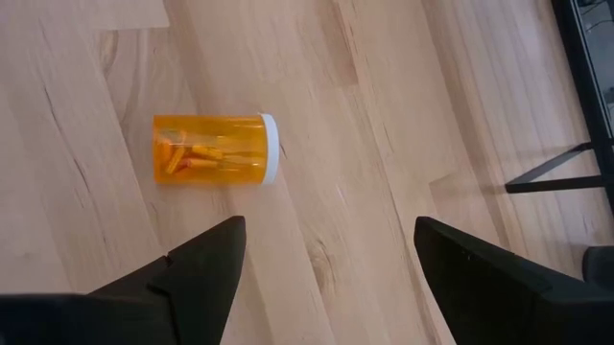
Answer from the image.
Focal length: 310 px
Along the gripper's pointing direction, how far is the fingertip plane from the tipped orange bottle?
78 millimeters
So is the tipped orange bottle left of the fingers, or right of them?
left
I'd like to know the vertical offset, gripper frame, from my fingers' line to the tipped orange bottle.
up by 5 millimeters
